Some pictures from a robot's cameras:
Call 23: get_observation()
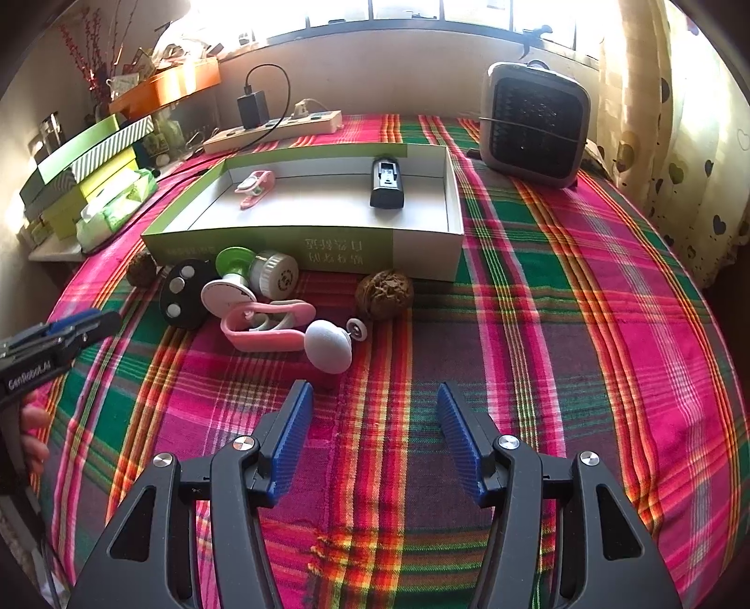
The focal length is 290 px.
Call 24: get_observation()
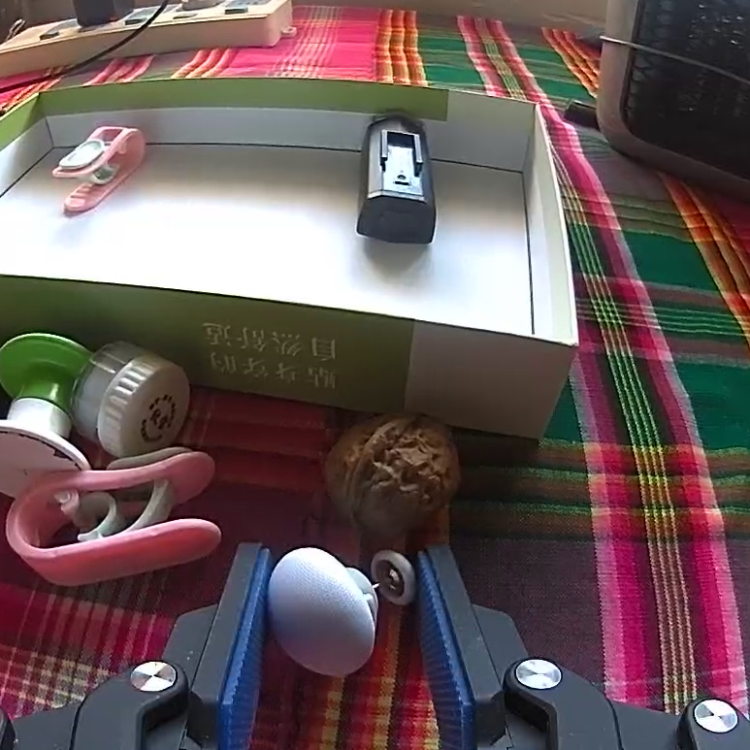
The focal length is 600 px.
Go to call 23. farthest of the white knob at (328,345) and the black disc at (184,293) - The black disc
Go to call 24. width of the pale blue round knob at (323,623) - 2 centimetres
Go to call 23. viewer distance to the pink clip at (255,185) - 23 centimetres
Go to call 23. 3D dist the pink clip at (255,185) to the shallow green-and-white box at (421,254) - 18 centimetres
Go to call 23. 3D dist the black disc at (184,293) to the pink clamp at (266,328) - 7 centimetres
